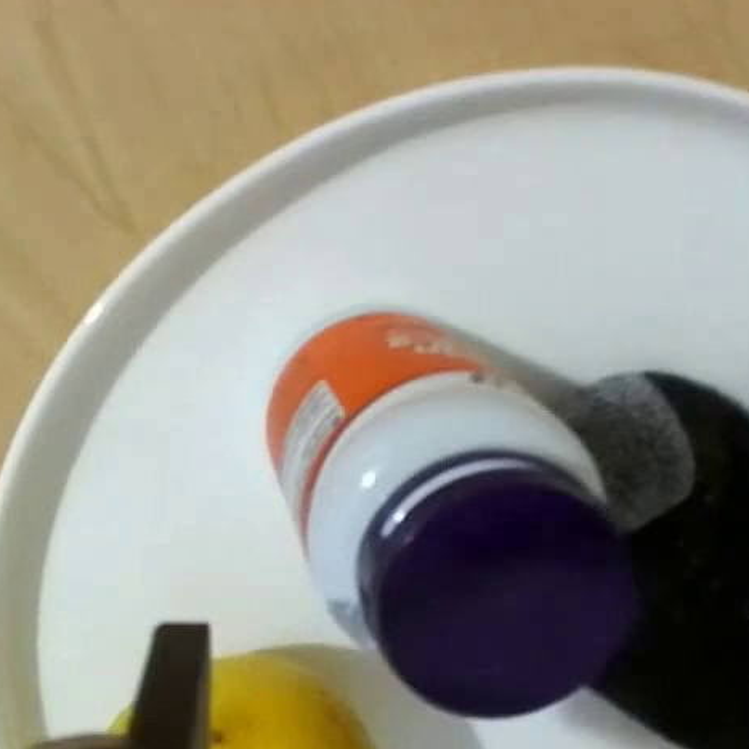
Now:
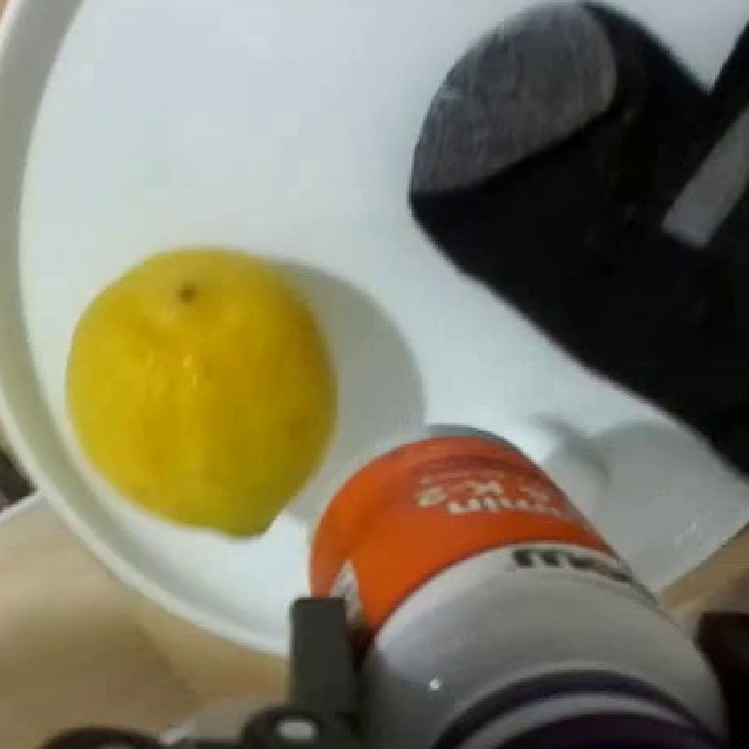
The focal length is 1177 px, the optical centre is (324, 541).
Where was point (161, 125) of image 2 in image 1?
[192, 517]
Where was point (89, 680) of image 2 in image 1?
out of view
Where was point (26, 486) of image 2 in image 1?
out of view
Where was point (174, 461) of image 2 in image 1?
out of view
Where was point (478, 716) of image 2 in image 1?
moved
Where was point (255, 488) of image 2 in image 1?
out of view
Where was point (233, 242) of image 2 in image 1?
[273, 627]
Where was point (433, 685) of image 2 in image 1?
out of view
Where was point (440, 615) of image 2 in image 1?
out of view
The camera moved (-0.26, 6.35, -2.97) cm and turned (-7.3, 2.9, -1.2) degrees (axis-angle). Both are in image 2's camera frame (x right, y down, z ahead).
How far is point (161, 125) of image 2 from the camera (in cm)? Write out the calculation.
In image 1: (192, 517)
Lens distortion: small
Without the rotation = (192, 517) rotated by (7.3, -2.9, 1.2) degrees = (132, 362)
Shift in y = 362 - 125 = 237 px
Pixels from centre = 362 - 541 = -179 px
Depth = (focal length * move down - pixels from centre * move ahead) / shift = (1177 * 6.35 - (-179) * (-2.97)) / 237 = (7473.95 - 531.63) / 237 = 6942.32 / 237 = 29.3 cm
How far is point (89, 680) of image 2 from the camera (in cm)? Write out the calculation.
In image 1: out of view, so can't triangulate
Estimated depth ~ 43.0 cm
